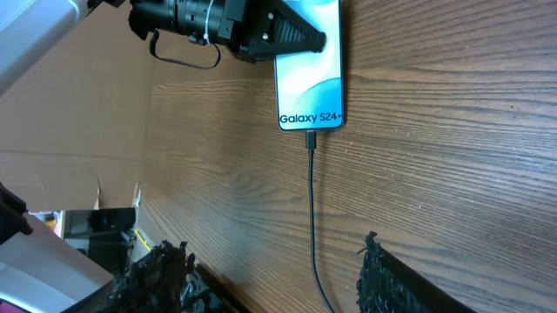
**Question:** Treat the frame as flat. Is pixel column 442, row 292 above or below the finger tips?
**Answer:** below

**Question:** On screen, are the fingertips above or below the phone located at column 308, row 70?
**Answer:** below

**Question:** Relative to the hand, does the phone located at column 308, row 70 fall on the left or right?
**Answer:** right

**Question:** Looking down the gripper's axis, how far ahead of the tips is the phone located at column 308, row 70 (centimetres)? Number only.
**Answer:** 25.7

